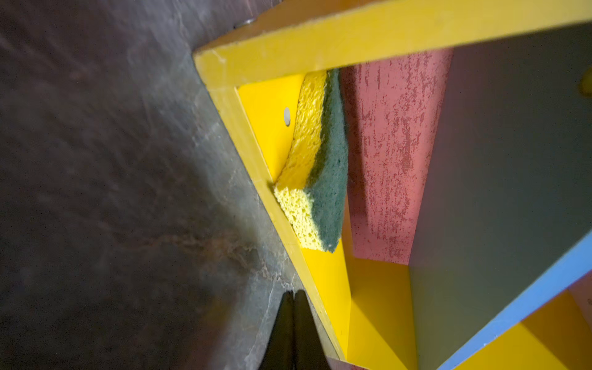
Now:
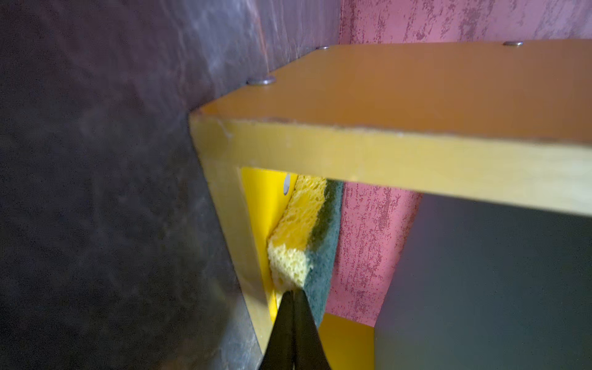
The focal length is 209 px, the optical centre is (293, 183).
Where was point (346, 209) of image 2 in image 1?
[366, 159]
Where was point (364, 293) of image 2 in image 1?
[397, 238]
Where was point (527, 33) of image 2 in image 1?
out of view
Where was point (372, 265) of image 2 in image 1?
[400, 210]
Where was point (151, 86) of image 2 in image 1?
[162, 31]
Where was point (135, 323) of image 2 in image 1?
[189, 200]
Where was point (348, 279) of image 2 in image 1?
[379, 227]
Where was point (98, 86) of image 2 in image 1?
[131, 31]
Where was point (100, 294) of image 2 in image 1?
[163, 171]
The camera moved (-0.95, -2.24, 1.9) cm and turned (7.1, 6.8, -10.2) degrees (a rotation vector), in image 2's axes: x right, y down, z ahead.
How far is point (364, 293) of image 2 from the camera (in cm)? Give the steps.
In image 1: (397, 238)
Lens distortion: small, but non-square pixels can throw off triangulation
Depth by eye ≈ 59.8 cm
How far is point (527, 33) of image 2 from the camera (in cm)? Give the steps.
In image 1: out of view, so can't triangulate
Depth by eye ≈ 25.9 cm
